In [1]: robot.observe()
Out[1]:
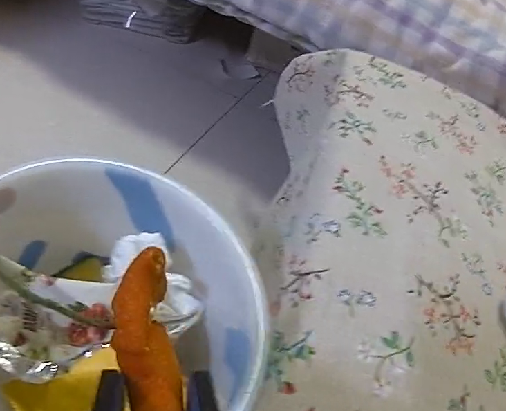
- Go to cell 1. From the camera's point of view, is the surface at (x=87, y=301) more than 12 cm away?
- Yes.
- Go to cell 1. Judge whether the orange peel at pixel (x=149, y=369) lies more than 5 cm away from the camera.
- Yes.
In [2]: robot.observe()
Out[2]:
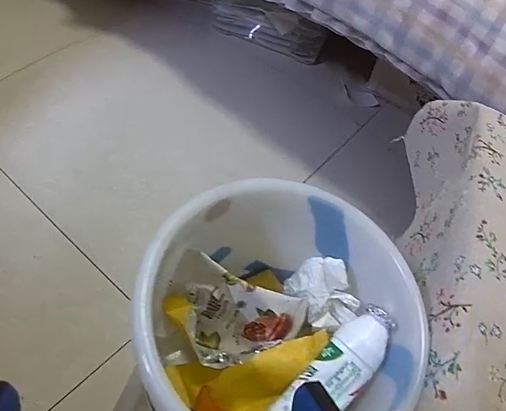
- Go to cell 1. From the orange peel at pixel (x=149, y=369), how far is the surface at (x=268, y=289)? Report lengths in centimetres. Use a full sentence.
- The distance from the orange peel at pixel (x=149, y=369) to the surface at (x=268, y=289) is 15.4 cm.
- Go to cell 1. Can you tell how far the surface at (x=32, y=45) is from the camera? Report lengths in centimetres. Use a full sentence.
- The distance between the lens and the surface at (x=32, y=45) is 76.4 cm.
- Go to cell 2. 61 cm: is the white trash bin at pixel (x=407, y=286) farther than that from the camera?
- No.
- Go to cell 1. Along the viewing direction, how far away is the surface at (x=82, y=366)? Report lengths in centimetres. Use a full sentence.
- The surface at (x=82, y=366) has a depth from the camera of 21.2 cm.
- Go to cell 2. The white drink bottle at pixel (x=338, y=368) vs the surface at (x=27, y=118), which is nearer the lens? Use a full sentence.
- In the depth comparison of the white drink bottle at pixel (x=338, y=368) and the surface at (x=27, y=118), the closer one is the white drink bottle at pixel (x=338, y=368).
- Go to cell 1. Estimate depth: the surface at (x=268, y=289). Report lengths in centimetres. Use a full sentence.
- The surface at (x=268, y=289) appears at a camera distance of 25.4 cm.
